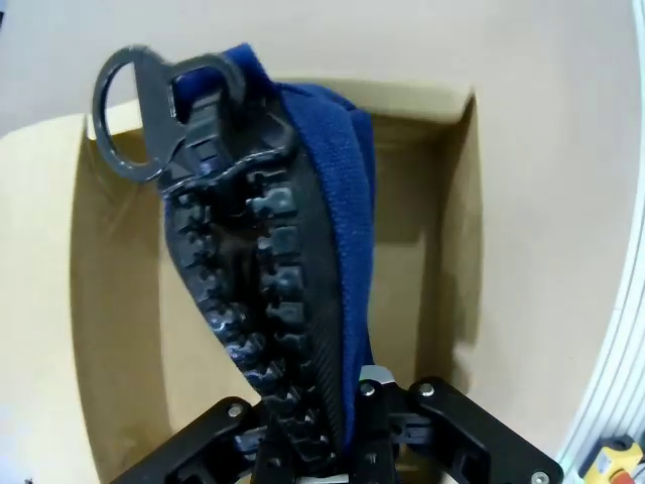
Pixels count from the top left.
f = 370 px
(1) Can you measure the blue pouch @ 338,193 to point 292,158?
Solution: They're about 0.012 metres apart.
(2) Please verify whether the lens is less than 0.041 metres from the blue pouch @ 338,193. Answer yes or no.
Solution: No
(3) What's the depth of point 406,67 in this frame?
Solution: It's 0.204 metres away.
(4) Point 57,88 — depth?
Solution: Around 0.230 metres.
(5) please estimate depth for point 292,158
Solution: I'd estimate 0.068 metres.
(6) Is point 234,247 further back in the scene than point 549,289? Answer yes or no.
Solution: No
